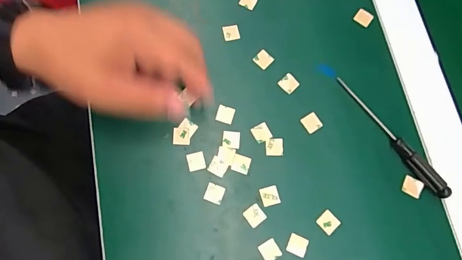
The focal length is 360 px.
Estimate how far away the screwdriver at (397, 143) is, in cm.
32.5
